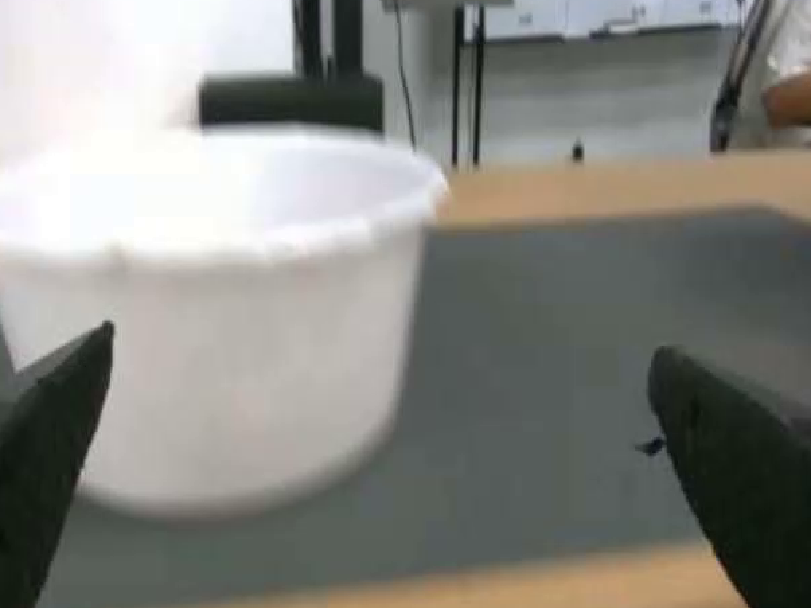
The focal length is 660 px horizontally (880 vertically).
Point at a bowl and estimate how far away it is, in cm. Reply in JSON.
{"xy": [207, 303], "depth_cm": 25.1}
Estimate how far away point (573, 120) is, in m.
3.136
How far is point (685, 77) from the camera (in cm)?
314.3
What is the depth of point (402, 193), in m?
0.348
